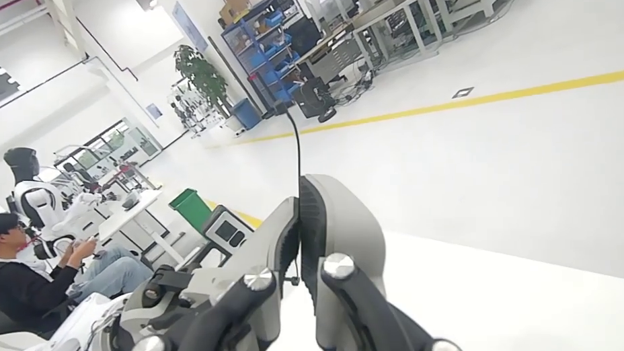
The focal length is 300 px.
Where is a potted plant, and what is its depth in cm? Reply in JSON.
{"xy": [192, 65], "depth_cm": 508.0}
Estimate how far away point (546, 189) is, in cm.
124.3
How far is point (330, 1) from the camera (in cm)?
379.9
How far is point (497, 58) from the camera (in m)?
2.358
